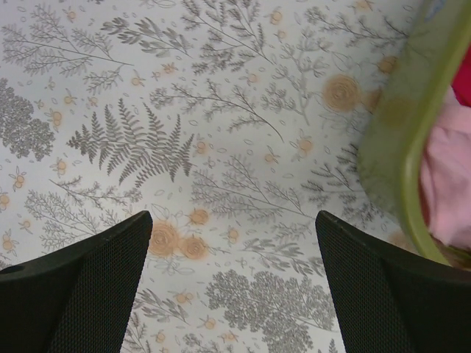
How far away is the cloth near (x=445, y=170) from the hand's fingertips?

Approximately 128 mm.

